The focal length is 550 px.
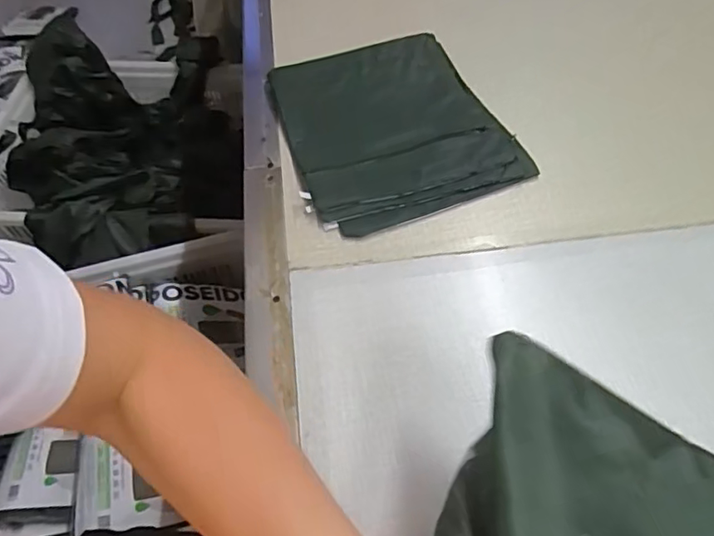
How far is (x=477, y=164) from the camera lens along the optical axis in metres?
0.689

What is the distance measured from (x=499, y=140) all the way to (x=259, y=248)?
33.8cm

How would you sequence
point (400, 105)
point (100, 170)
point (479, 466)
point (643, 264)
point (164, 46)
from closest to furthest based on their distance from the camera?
point (479, 466) < point (643, 264) < point (400, 105) < point (100, 170) < point (164, 46)

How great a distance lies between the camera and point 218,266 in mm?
1201

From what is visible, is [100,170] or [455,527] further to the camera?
[100,170]

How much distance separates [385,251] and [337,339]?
0.124 meters

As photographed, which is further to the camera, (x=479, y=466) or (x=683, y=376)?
(x=683, y=376)

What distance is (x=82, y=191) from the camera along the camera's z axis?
4.234 feet

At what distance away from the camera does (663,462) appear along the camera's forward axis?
0.332 metres

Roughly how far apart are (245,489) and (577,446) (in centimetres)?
20.6

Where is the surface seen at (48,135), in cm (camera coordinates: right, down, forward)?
(-74.3, -32.1, 131.8)

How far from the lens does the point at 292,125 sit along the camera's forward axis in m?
0.755

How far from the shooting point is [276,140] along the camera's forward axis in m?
0.745

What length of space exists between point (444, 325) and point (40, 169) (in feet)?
3.687

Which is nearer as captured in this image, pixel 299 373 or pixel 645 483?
pixel 645 483

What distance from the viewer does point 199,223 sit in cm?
117.0

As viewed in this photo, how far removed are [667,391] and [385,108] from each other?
1.624 ft

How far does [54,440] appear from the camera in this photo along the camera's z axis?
37.45 inches

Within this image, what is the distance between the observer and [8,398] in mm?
219

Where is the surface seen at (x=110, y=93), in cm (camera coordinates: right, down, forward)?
(-65.6, -46.4, 145.2)

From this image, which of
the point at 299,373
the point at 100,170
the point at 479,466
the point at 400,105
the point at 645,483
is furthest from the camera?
the point at 100,170

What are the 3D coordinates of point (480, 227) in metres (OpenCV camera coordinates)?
(0.146, -0.048, 0.644)

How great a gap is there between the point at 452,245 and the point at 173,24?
1.946 metres
